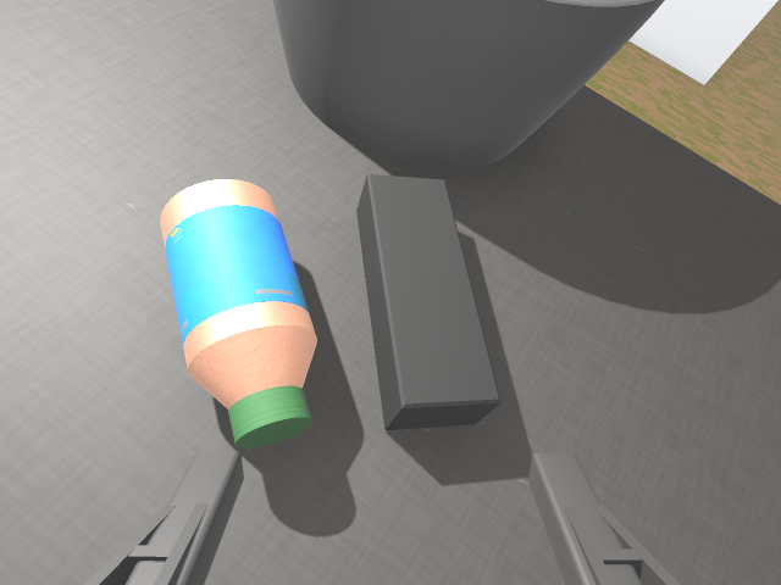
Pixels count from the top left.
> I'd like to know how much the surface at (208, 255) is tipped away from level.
25 degrees
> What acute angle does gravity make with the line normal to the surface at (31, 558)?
0 degrees
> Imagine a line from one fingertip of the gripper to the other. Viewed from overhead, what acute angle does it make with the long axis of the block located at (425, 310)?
82 degrees
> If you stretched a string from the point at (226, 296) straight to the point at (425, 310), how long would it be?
9.0 centimeters
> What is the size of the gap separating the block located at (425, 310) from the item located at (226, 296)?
3.2 centimeters
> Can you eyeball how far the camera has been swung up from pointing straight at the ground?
35 degrees
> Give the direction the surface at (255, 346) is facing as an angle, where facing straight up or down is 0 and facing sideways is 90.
32 degrees
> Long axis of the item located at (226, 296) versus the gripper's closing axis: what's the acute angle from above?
69 degrees
